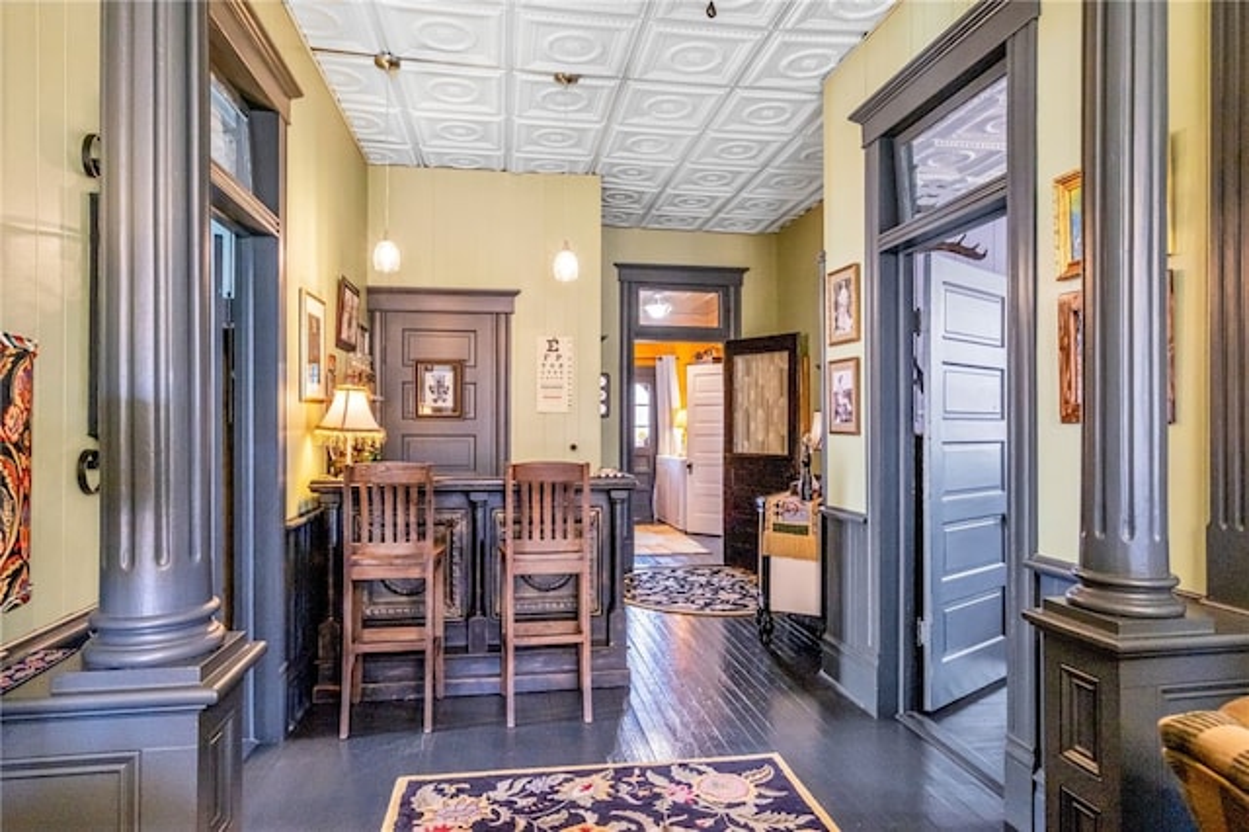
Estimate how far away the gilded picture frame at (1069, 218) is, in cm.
244.1
